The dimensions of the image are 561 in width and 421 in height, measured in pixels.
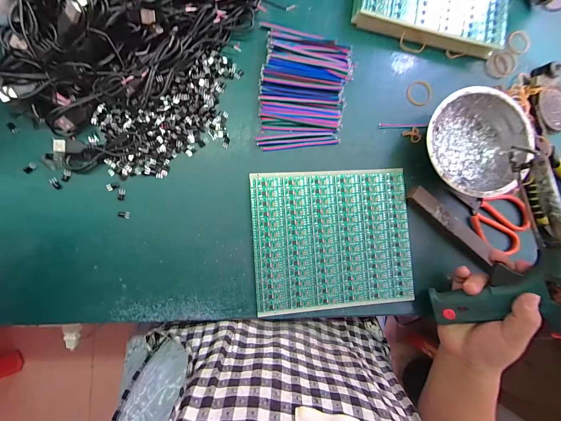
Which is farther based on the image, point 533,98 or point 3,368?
point 3,368

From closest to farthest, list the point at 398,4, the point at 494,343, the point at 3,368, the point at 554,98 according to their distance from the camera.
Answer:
1. the point at 494,343
2. the point at 398,4
3. the point at 554,98
4. the point at 3,368

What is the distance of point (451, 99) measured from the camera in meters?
0.299

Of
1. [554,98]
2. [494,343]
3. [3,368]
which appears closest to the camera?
[494,343]

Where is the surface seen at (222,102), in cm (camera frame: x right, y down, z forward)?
(-6.9, -12.8, 30.6)

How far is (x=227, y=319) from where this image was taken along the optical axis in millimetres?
295

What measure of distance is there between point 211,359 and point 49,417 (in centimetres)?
101.4

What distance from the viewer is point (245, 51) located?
1.024 ft

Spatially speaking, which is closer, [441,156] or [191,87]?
[191,87]

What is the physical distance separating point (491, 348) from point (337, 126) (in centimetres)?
29.3

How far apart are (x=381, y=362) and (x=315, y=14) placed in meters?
0.444

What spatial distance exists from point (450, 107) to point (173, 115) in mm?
326

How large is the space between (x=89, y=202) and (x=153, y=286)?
0.114 metres

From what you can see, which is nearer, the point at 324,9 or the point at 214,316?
the point at 214,316

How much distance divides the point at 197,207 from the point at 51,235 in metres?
0.153

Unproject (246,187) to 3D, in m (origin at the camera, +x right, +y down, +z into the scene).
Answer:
(-0.040, -0.027, 0.303)

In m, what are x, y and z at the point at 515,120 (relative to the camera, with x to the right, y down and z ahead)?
(0.278, -0.106, 0.304)

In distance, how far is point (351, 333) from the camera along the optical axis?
34.3 centimetres

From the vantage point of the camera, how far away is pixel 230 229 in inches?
11.82

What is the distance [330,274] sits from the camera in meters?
0.311

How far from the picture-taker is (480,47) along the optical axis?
0.333 m

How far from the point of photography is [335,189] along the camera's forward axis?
0.318m

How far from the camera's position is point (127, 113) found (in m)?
0.286
